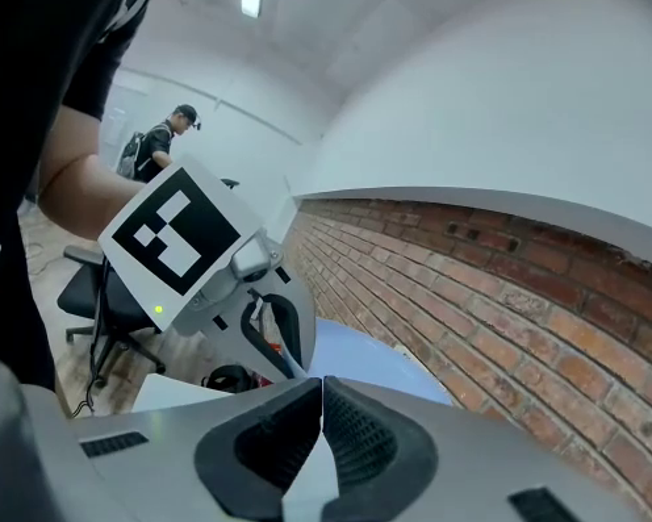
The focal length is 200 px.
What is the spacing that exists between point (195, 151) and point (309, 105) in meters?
1.688

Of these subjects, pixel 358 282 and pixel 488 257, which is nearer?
pixel 488 257

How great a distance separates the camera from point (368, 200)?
1.144 meters

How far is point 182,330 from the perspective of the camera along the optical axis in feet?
0.402

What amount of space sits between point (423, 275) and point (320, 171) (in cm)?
155.4

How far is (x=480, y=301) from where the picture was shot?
42.2cm

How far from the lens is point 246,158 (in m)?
2.422

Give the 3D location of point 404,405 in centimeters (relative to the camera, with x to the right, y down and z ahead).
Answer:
(3.2, 5.7, 6.5)

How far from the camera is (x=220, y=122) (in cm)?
219.6

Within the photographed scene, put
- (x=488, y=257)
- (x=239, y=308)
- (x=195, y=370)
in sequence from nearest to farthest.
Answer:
(x=239, y=308), (x=488, y=257), (x=195, y=370)

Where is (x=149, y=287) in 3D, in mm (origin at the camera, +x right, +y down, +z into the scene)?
(-96, 12, 87)

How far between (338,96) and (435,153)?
2934 mm

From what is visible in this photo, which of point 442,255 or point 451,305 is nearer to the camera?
point 451,305

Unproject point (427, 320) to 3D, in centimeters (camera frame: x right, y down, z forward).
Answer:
(29.9, 16.9, 53.1)

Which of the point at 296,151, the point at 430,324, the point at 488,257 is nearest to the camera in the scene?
the point at 488,257

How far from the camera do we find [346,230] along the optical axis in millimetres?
1230

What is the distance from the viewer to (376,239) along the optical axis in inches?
36.32

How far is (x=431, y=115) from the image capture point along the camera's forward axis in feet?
2.174

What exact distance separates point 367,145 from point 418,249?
775mm

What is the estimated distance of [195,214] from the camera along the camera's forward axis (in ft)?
0.313

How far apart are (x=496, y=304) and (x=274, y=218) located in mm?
2652

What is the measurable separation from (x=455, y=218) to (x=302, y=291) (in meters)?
0.631

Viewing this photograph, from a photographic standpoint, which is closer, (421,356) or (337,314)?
(421,356)
